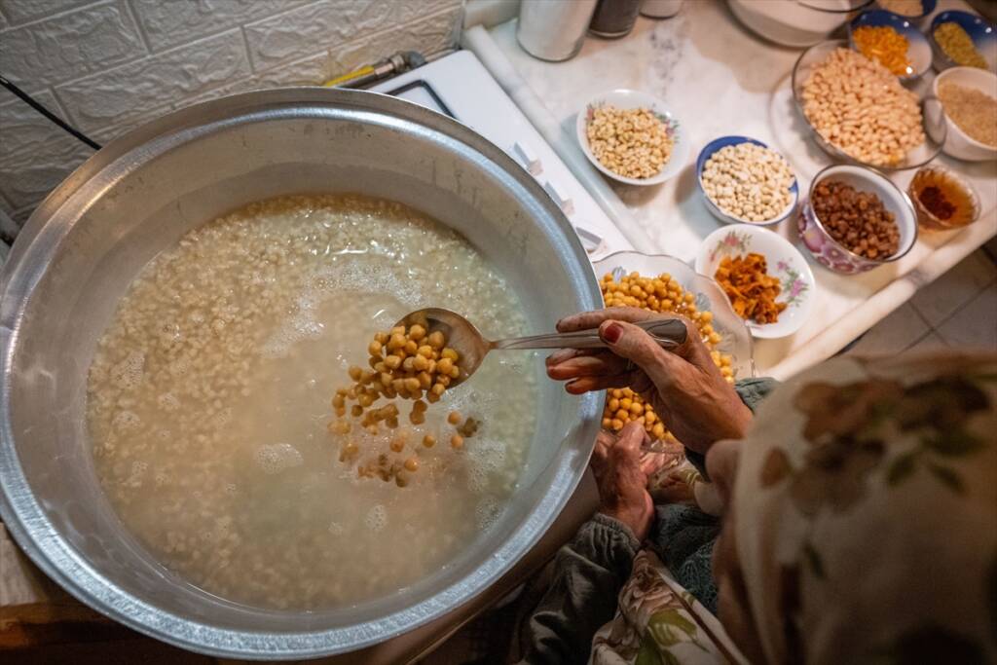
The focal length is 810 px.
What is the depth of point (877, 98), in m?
0.910
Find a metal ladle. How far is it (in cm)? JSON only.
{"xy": [483, 345], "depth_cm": 58.9}
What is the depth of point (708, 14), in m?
0.978
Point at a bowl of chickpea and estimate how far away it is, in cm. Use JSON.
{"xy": [672, 299], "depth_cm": 72.1}
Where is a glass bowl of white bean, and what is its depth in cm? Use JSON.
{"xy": [864, 111], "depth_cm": 90.0}
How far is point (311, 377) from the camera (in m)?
0.637
